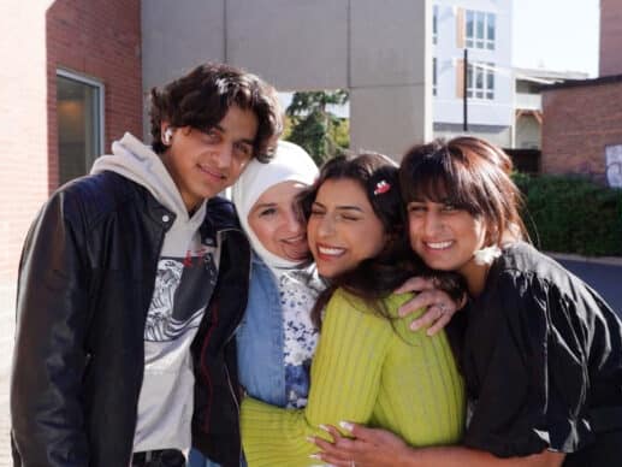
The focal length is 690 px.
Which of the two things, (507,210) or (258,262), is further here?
(258,262)

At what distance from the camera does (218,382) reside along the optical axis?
7.34ft

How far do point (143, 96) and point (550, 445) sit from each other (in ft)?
27.2

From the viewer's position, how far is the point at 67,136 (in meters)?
7.91

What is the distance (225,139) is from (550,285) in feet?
3.72

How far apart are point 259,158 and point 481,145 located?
84 centimetres

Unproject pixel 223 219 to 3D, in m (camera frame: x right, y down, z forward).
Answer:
(-0.31, -0.05, 2.44)

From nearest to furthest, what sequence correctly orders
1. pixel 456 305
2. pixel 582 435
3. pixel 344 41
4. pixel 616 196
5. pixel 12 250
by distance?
pixel 582 435 < pixel 456 305 < pixel 12 250 < pixel 344 41 < pixel 616 196

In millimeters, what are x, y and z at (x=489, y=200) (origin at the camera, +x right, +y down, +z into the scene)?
(491, -91, 1910)

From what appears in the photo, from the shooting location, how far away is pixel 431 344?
1958mm

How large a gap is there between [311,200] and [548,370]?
1024mm

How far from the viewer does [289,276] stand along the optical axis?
8.07 ft

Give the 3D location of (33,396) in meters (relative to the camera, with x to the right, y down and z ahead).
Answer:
(-0.74, 0.43, 1.81)

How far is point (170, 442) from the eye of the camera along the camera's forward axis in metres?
2.23

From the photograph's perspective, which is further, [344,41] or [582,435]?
[344,41]

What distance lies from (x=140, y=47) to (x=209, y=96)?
7.27 metres

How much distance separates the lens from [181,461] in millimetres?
2303

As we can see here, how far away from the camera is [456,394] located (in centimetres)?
196

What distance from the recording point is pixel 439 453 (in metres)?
1.85

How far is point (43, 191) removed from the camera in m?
7.24

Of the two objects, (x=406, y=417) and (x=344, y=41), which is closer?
(x=406, y=417)

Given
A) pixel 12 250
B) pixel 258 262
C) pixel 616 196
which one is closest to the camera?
pixel 258 262

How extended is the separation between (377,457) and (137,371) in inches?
28.2
